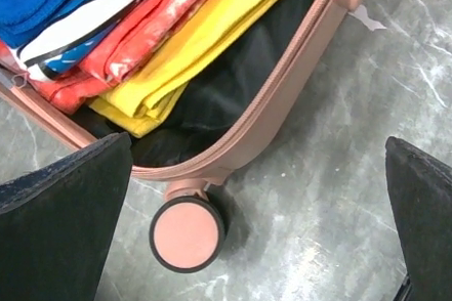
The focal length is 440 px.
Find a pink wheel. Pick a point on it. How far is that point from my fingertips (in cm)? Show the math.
Where the fingertips would meet: at (256, 142), depth ≈ 14.9 cm
Pink wheel: at (188, 232), depth ≈ 31.9 cm
Forward = object depth − fingertip depth = 31.9 − 14.9 = 17.0 cm
Right of the fingertips ≈ -5.6 cm
Down from the fingertips ≈ 8.6 cm
Straight-line distance = √(forward² + right² + down²) = √(17.0² + (-5.6)² + 8.6²) = 19.9 cm
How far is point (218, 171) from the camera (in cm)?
30.0
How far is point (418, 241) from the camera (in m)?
0.113
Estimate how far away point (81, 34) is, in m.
0.306
